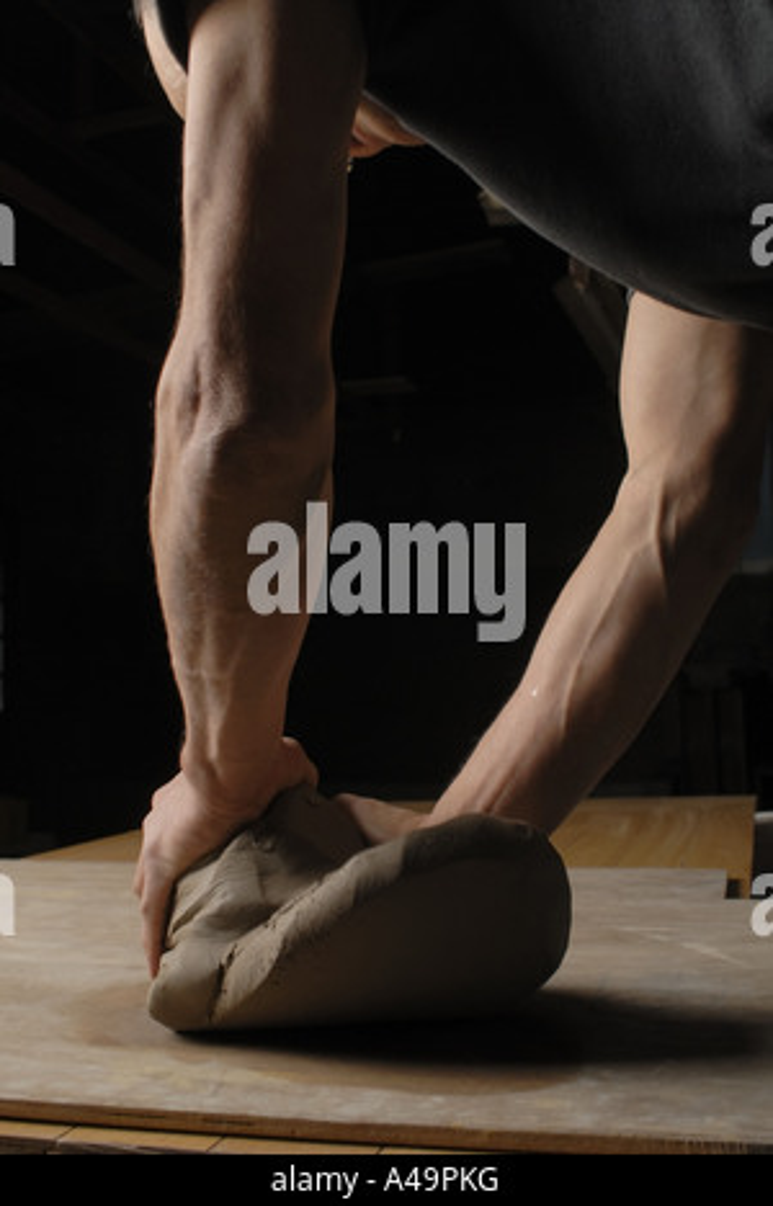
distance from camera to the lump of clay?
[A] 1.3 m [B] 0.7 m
A
